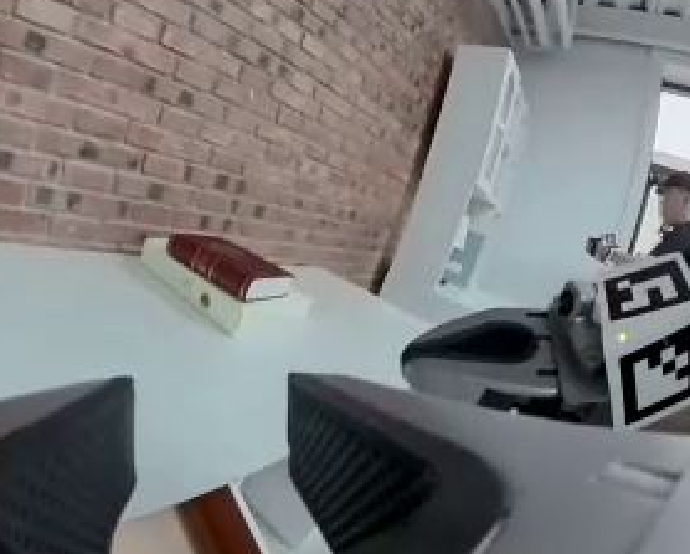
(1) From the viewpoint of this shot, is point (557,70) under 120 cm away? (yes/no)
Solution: no
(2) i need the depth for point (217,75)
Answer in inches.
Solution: 31.0
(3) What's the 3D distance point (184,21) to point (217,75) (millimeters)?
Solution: 161
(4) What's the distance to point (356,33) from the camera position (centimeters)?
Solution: 115.4
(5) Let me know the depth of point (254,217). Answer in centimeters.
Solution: 110.6
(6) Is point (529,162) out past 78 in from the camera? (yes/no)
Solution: yes
